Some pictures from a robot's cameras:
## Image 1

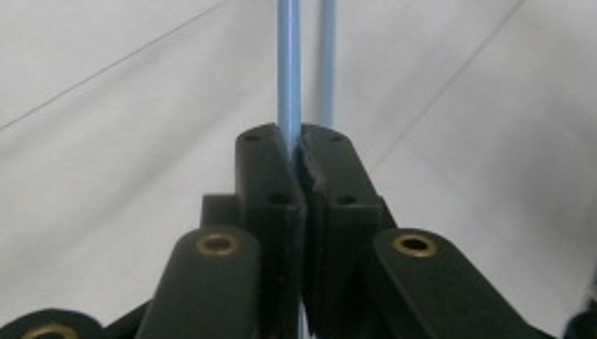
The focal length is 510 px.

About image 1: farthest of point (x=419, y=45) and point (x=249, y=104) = point (x=419, y=45)
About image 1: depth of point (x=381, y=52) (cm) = 24.8
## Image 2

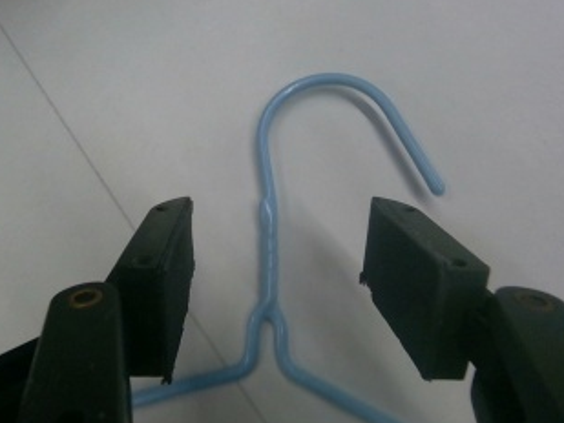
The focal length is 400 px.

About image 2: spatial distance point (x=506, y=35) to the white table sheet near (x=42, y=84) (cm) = 17.7
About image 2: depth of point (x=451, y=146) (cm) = 14.4
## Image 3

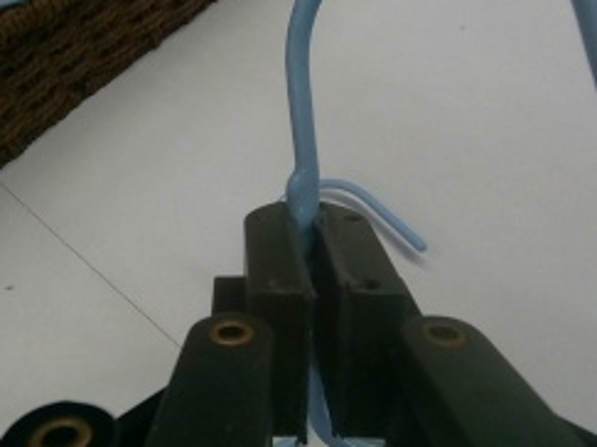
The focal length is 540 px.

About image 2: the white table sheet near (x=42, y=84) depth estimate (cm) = 14.5
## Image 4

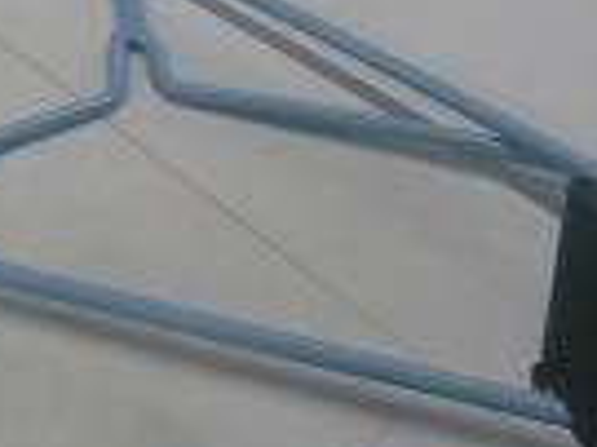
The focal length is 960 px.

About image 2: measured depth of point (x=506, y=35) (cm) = 15.5
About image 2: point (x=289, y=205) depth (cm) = 13.7
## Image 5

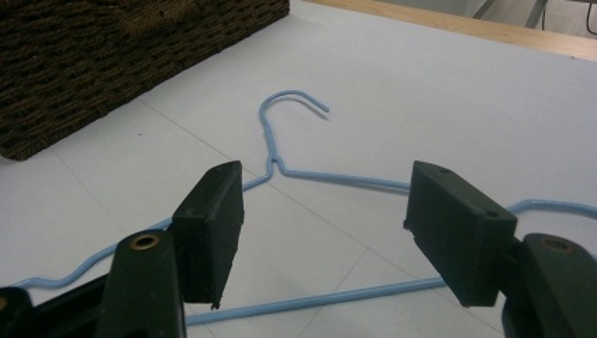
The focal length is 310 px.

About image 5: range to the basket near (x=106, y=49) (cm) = 28.4
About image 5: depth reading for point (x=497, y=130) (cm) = 24.4
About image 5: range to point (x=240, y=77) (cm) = 33.4
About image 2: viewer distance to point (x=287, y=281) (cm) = 13.0
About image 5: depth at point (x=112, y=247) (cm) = 20.1
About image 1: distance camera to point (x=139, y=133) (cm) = 16.9
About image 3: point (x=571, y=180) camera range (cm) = 23.0
